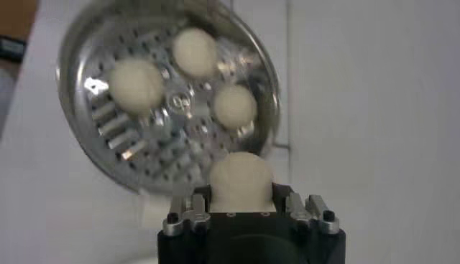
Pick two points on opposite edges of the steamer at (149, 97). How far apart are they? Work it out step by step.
Actual size ~ 29.1 cm
Endpoints: (59, 97), (279, 97)
Size in pixels = 279 - 59 = 220 px
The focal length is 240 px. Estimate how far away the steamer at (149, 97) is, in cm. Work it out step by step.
Distance from the camera = focal length * actual size / size in pixels = 240 * 29.1 / 220 = 31.7 cm
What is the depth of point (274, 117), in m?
0.370
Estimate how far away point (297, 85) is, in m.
0.660
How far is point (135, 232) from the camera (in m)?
0.444
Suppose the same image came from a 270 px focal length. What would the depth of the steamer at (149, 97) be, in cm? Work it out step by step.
Distance from the camera = focal length * actual size / size in pixels = 270 * 29.1 / 220 = 35.7 cm
